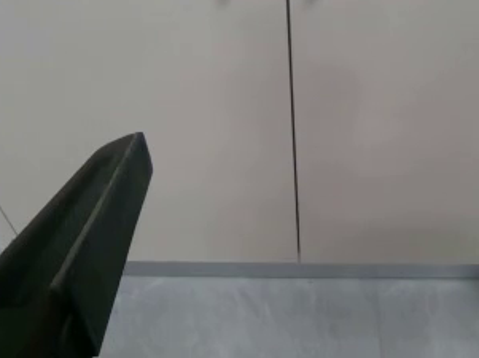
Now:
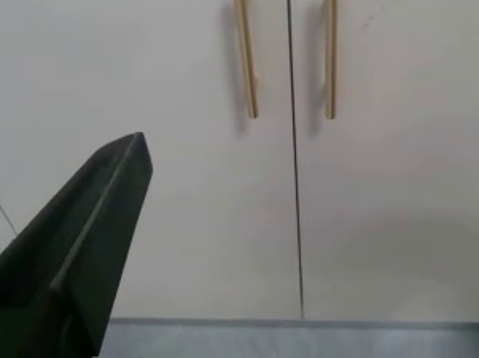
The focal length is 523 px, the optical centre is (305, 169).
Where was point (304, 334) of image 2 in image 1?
[302, 287]
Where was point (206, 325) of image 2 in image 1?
[191, 276]
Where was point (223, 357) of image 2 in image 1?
[210, 310]
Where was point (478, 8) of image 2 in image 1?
out of view
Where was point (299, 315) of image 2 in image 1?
[296, 257]
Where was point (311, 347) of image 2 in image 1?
[309, 300]
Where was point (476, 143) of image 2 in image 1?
out of view
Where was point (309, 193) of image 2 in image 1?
[306, 86]
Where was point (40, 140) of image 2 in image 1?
out of view
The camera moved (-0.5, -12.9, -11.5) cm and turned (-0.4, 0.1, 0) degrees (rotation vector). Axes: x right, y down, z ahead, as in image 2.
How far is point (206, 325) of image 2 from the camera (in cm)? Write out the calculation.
In image 1: (191, 276)
Lens distortion: small
Corrected for the turn = (191, 276) rotated by (0.4, -0.1, 0) degrees = (190, 272)
Disparity in y = 272 - 325 = -53 px
Pixels from centre = 272 - 169 = 103 px
Depth = (focal length * move down - pixels from centre * move ahead) / disparity = (523 * (-12.9) - 103 * (-11.5)) / (-53) = (-6746.7 - (-1184.5)) / (-53) = -5562.2 / (-53) = 104.9 cm
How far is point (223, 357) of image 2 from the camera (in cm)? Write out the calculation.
In image 1: (210, 310)
Lens distortion: small
Corrected for the turn = (210, 310) rotated by (0.4, -0.1, 0) degrees = (209, 306)
Disparity in y = 306 - 357 = -51 px
Pixels from centre = 306 - 169 = 137 px
Depth = (focal length * move down - pixels from centre * move ahead) / disparity = (523 * (-12.9) - 137 * (-11.5)) / (-51) = (-6746.7 - (-1575.5)) / (-51) = -5171.2 / (-51) = 101.4 cm
